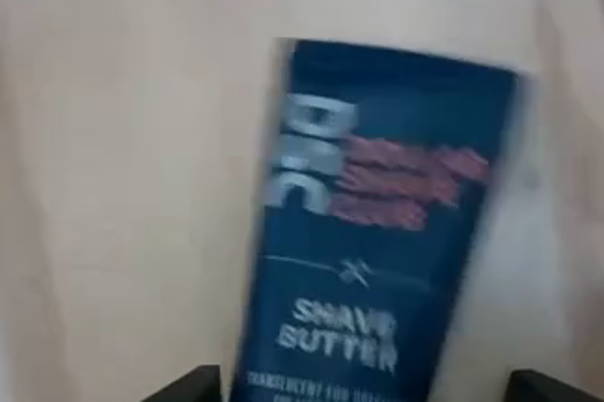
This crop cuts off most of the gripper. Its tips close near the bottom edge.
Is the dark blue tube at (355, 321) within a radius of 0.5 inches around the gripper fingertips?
no
